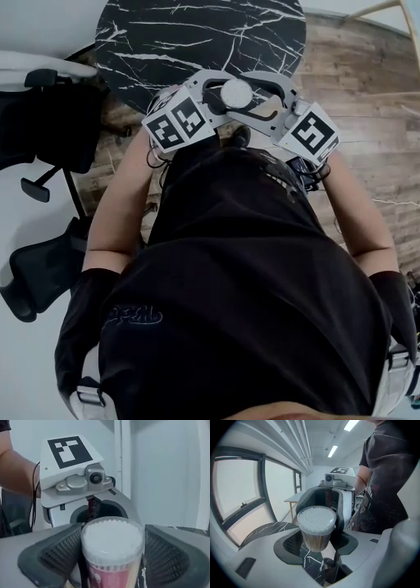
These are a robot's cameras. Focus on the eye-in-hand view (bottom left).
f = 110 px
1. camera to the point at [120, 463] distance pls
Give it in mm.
1063mm.
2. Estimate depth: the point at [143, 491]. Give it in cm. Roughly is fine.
110cm.
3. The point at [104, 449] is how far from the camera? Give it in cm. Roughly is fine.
133cm.
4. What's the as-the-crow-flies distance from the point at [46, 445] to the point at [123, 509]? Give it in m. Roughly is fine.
0.13m.
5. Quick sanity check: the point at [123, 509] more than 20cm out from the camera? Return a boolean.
False
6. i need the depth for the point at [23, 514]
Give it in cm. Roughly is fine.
101cm.
